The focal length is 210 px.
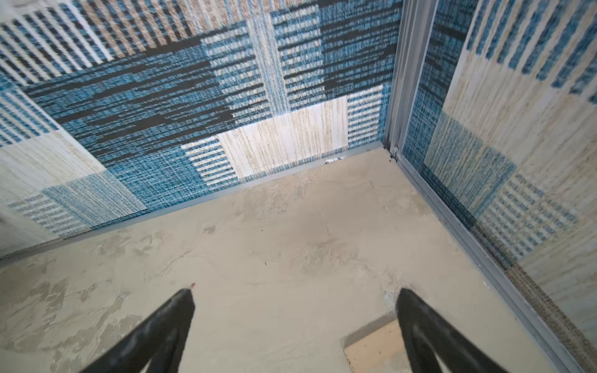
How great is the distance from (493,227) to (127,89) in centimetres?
56.9

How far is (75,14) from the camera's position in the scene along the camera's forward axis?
25.0cm

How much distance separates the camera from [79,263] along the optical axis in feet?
1.30

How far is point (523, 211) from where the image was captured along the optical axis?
25.5 cm

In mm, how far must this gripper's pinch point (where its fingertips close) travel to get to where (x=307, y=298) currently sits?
217

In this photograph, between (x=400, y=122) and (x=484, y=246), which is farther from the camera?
(x=400, y=122)

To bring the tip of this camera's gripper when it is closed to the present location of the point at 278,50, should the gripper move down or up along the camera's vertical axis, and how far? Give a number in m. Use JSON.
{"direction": "up", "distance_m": 0.241}

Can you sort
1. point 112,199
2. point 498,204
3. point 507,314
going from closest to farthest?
1. point 507,314
2. point 498,204
3. point 112,199

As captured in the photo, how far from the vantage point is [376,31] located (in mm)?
332

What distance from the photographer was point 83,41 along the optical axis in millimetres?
268

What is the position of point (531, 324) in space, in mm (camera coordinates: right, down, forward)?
(283, 159, 251)

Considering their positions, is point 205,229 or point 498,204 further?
point 205,229

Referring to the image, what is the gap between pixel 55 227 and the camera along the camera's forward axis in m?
0.44

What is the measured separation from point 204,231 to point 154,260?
0.09 m

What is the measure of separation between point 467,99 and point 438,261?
0.693ft

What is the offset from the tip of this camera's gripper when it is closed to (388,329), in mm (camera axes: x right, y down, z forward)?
(108, 107, 147)

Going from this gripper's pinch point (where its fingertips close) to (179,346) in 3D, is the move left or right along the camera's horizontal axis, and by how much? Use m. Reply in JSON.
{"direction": "left", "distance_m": 0.046}

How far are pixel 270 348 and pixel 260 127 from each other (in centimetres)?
32.6

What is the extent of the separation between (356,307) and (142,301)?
1.057 feet

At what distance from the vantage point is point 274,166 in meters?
0.47

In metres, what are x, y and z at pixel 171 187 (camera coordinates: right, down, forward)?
(-0.263, 0.007, 0.445)

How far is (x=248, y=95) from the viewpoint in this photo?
14.06 inches

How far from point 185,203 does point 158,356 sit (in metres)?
0.43

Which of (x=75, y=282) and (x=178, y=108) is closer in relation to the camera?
(x=178, y=108)

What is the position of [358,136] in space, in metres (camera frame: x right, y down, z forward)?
(0.138, -0.096, 0.464)

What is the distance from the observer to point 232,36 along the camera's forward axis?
11.74 inches

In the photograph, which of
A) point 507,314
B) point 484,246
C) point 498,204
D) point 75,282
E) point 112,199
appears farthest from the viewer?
point 112,199
